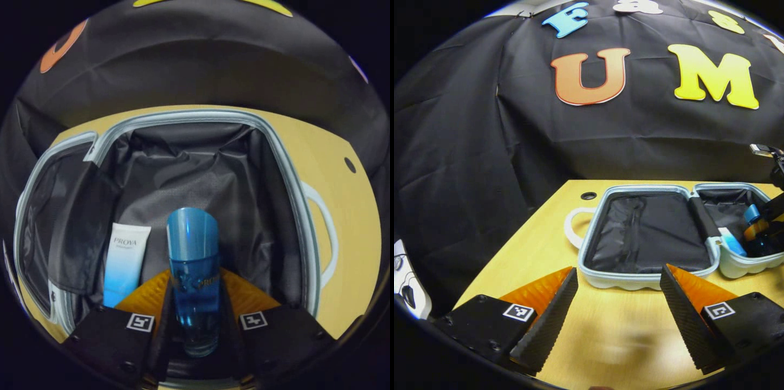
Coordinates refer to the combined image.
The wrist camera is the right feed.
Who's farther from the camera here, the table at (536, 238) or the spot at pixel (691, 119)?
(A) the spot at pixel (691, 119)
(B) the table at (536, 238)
(A)
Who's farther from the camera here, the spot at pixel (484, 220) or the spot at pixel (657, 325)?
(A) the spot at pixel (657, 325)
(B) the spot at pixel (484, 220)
(B)
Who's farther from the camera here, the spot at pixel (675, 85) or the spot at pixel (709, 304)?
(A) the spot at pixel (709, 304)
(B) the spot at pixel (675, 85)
(B)
